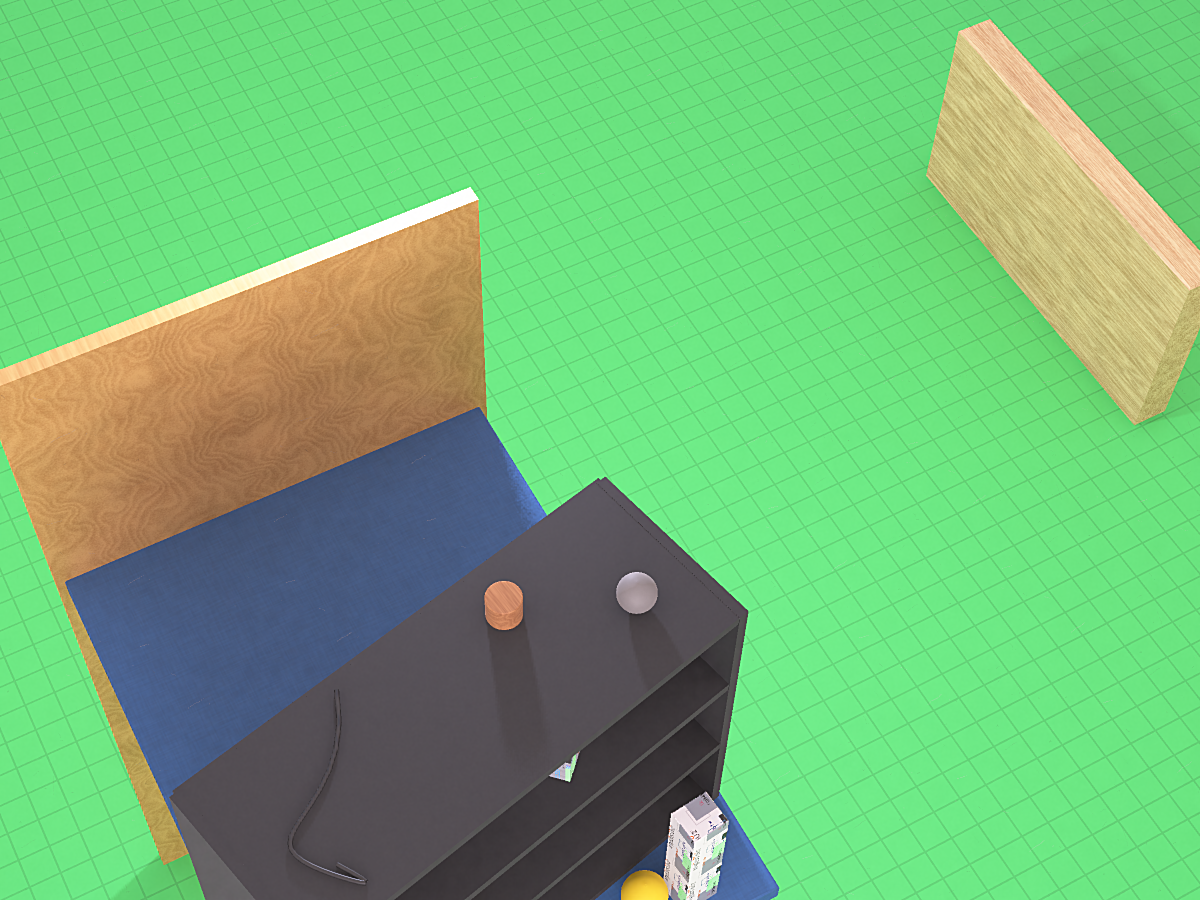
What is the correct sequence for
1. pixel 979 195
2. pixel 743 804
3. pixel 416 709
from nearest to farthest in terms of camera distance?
pixel 416 709
pixel 743 804
pixel 979 195

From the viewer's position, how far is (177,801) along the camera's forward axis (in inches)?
73.50

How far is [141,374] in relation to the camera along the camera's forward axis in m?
2.258

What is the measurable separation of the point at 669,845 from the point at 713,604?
327 mm

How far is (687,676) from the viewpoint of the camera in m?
2.104

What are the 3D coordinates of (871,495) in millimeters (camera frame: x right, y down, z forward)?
(472, 79, 3586)

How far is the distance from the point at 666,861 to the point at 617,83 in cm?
224.5

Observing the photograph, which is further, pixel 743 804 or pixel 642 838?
pixel 743 804

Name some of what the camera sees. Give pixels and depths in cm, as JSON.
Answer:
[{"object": "cylinder", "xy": [503, 605], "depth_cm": 195.3}]

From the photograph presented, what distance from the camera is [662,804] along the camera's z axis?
2.317m

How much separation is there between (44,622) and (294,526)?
104.9 centimetres

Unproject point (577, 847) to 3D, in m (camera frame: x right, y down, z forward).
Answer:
(-0.023, 0.412, 2.141)

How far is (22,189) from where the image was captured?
3939 millimetres

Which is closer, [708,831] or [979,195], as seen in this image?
[708,831]

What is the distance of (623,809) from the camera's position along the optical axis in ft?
7.106

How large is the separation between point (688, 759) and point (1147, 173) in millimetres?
2243

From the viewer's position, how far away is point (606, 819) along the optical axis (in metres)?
2.159

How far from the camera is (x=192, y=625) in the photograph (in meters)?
2.450
